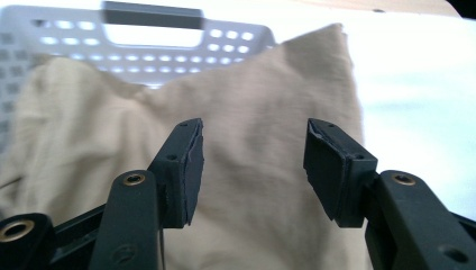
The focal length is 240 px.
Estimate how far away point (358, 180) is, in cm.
7.6
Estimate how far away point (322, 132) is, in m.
0.095
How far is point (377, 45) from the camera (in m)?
0.400
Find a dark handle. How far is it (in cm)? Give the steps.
Position in the image: (121, 14)
Endpoints: (103, 12), (203, 21)
Size in the image = √((203 - 103)² + (21 - 12)²) = 100 px
Actual size ≈ 7.7 cm
Distance from the camera = focal length · actual size / size in the image = 240 · 7.7 / 100 = 18.5 cm
